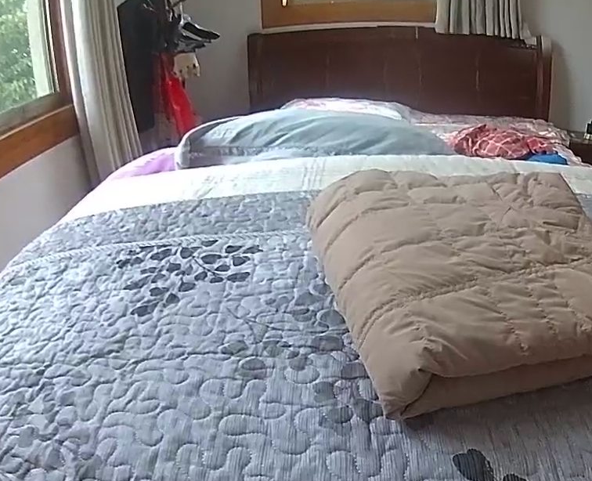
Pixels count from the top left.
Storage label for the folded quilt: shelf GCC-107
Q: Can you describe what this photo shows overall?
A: This is a bedroom with a large bed that has a dark wooden headboard and a grey quilted cover with a leaf pattern. A tan quilted item lies on the right side of the bed, and a puffy grey item and some red checked fabric are near the head. There is a window with a pale curtain on the left, with dark and red items hanging in the corner beyond it.
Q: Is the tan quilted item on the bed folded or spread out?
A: It is folded.
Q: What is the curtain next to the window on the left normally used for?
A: It is used to cover the window for privacy or to block light.
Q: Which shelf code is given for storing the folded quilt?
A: Shelf GCC-107
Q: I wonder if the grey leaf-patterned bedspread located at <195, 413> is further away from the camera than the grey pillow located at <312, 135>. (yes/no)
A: no
